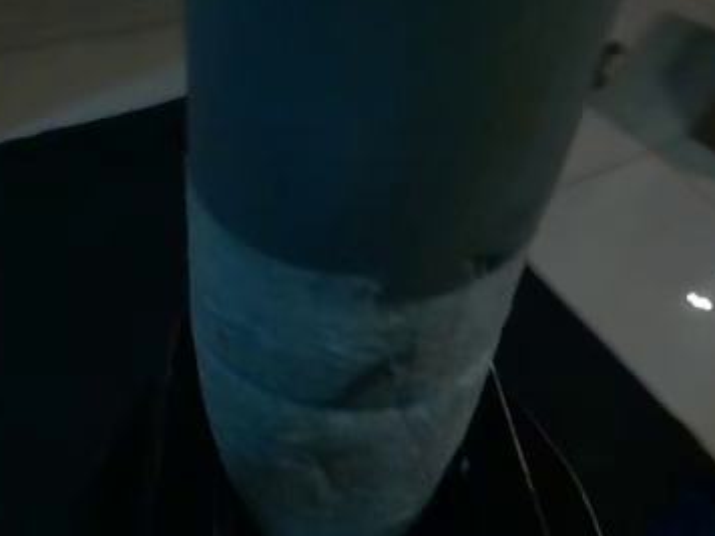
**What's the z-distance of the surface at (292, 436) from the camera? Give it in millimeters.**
63 mm

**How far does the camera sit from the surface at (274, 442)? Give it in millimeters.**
64 mm

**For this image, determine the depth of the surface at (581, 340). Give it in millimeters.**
959 mm

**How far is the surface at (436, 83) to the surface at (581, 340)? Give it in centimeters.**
93.7 cm

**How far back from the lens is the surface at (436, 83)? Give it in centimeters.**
6.0 cm

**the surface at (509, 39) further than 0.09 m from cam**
no

